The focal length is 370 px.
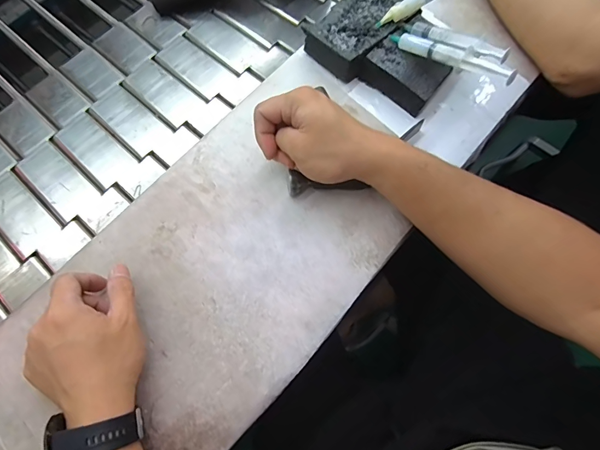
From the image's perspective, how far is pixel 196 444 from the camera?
0.314 metres

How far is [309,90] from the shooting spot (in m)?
0.339

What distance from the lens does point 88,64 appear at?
0.530 meters

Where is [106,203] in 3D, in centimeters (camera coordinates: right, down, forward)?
(-25.1, -2.8, 45.0)

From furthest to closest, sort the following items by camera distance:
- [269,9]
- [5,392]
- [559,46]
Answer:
[269,9] → [559,46] → [5,392]

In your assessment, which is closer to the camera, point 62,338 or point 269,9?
point 62,338

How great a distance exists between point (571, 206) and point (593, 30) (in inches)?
15.85

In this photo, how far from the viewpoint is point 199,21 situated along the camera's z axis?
1.882 ft

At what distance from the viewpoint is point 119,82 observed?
1.707 ft

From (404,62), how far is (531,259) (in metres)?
0.251

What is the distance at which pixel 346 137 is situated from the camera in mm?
328

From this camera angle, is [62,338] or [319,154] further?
[319,154]

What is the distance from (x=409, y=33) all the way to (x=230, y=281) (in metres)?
0.355

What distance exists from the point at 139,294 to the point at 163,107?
286 millimetres

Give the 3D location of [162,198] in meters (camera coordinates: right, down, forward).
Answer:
(-0.155, -0.029, 0.397)

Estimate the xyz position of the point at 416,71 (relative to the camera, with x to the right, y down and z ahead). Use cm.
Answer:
(13.1, -17.4, 43.2)

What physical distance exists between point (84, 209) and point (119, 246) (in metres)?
0.119

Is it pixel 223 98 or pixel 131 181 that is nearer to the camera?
pixel 131 181

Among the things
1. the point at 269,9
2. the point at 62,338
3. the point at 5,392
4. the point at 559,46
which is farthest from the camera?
the point at 269,9

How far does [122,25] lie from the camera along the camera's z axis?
22.13 inches

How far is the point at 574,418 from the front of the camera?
427mm

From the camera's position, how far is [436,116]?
0.451 m

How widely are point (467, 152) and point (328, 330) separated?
26.1 cm
